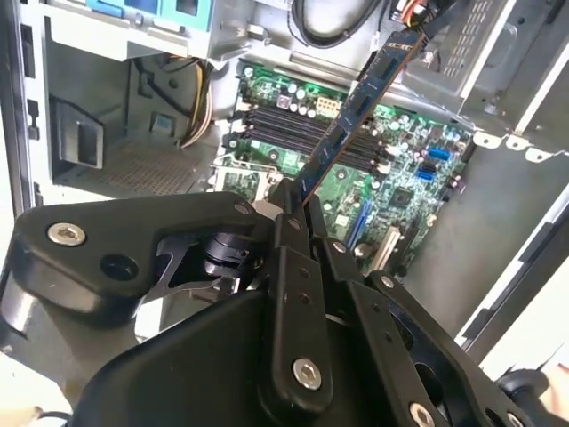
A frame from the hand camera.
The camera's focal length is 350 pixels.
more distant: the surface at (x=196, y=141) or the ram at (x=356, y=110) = surface at (x=196, y=141)
